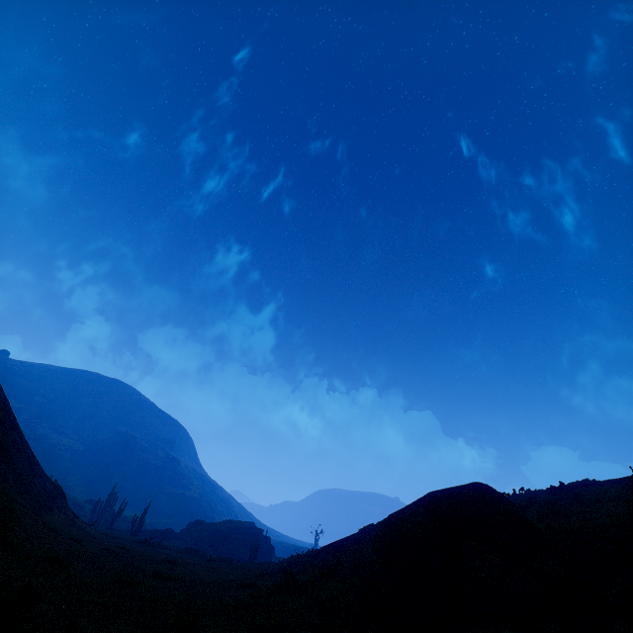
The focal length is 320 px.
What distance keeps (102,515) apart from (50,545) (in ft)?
163

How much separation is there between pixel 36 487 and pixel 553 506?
78.5ft

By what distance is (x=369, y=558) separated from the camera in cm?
1009

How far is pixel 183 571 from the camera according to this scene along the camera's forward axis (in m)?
13.2

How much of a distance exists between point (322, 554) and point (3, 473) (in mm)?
13509

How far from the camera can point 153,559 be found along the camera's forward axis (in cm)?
1498

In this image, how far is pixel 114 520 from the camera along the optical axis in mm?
41469

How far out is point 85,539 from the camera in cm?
1496

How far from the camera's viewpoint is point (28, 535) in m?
7.40

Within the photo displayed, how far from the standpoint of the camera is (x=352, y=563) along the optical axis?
10.2m

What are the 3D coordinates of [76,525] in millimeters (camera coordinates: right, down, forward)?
(-14339, 12506, 18922)

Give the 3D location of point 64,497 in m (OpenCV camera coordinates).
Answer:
(-19.53, 14.01, 24.56)

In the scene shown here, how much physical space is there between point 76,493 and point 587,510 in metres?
88.5

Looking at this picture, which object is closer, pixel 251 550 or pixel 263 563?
pixel 263 563

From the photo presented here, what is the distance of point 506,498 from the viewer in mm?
7230

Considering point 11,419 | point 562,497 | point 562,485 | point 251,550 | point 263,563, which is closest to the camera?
point 562,497

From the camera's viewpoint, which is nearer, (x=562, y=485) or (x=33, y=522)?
(x=33, y=522)

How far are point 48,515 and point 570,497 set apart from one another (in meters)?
23.1

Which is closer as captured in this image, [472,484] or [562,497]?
[472,484]

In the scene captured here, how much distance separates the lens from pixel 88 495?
226 feet

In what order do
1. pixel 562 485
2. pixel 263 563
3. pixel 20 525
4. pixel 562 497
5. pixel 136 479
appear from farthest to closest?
pixel 136 479 → pixel 263 563 → pixel 562 485 → pixel 562 497 → pixel 20 525

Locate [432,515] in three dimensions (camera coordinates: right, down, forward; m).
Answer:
(2.57, 4.40, 6.99)

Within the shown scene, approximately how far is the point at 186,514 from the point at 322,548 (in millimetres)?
78080
